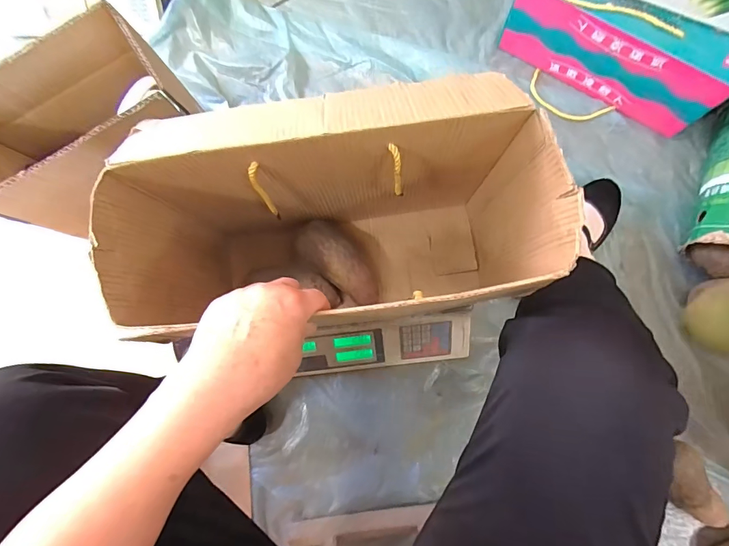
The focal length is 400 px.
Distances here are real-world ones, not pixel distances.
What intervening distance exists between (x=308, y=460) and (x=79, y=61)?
0.674 metres

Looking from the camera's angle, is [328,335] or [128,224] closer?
[128,224]

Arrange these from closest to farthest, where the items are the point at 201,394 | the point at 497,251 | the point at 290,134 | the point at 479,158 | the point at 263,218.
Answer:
the point at 201,394 → the point at 290,134 → the point at 479,158 → the point at 497,251 → the point at 263,218

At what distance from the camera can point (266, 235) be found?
22.13 inches

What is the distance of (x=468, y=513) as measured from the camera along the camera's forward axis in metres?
0.317

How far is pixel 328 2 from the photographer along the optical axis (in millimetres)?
771

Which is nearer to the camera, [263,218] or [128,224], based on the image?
[128,224]

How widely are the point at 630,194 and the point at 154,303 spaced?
2.416ft

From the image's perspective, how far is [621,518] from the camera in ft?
0.795

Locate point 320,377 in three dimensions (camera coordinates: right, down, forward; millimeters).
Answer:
(-71, 170, 658)

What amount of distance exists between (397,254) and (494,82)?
0.270 m

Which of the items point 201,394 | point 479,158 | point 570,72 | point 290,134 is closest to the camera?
point 201,394

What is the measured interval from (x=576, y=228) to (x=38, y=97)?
70.8 centimetres

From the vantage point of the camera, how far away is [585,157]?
2.281 ft

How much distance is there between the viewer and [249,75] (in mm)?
750

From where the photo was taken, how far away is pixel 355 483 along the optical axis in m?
0.636

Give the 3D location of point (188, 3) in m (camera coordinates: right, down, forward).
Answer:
(-0.319, -0.488, 0.732)

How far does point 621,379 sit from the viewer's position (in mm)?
267

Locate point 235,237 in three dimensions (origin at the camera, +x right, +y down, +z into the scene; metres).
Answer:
(-0.177, -0.048, 0.553)

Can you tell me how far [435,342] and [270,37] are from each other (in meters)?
0.638

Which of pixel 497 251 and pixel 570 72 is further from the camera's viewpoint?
pixel 570 72

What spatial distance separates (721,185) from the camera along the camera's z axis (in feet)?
1.982

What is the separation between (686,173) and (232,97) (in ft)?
2.655
